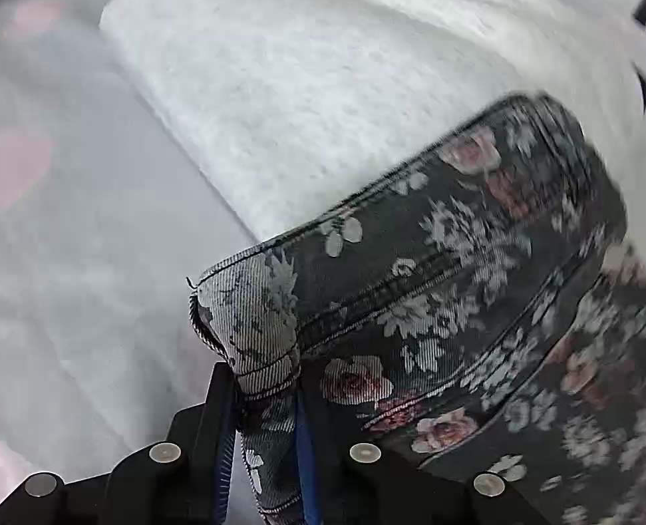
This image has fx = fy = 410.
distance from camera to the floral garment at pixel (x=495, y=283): 15 centimeters
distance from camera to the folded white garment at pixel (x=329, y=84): 16 centimeters
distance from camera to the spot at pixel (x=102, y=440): 14 centimeters
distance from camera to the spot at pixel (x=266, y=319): 12 centimeters
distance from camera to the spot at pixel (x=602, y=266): 17 centimeters
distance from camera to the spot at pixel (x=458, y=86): 16 centimeters
